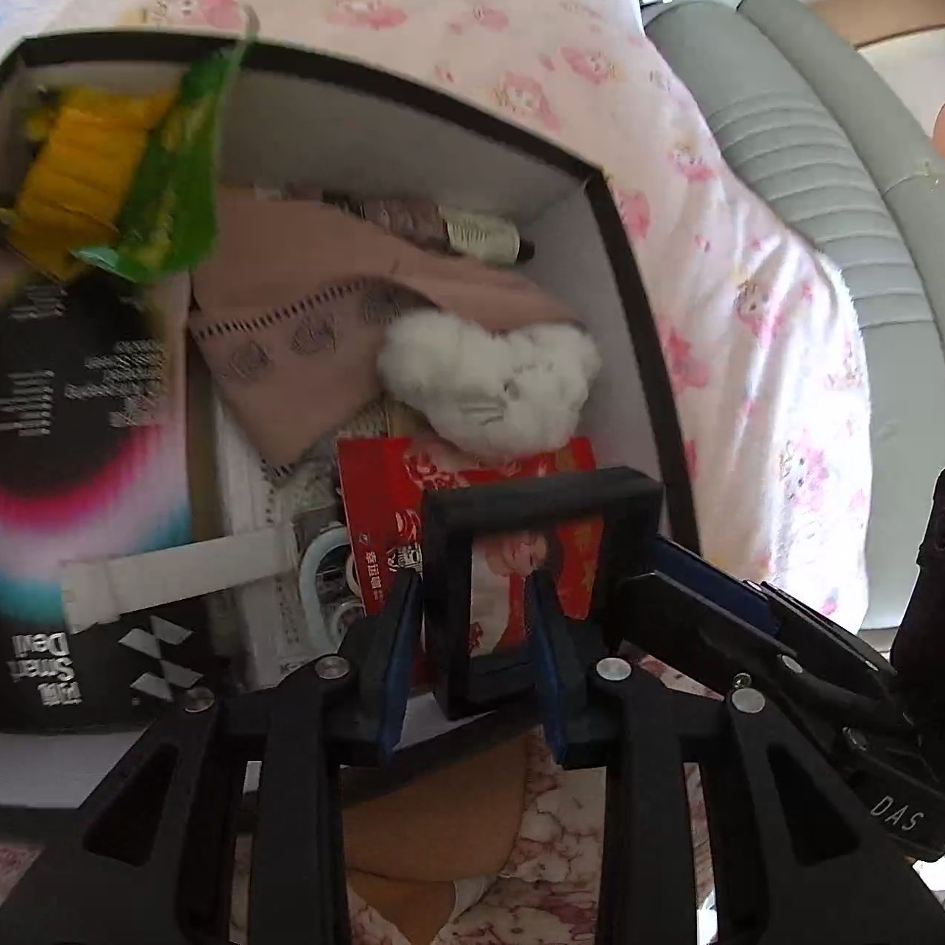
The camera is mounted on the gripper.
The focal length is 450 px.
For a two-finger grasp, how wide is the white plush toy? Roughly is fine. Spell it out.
Two inches
